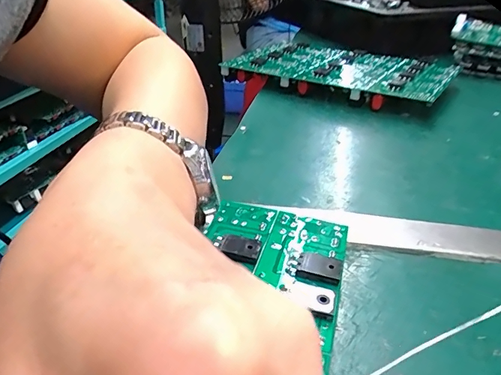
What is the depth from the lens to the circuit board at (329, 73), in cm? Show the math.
Opposite edges: (229, 59), (446, 89)
True span across the view ≈ 30.3 cm
Span in the image = √((446 − 229)² + (89 − 59)²) = 219 px
Focal length ≈ 420 px
Depth = focal length × true span / span in the image = 420 × 30.3 / 219 = 58.1 cm
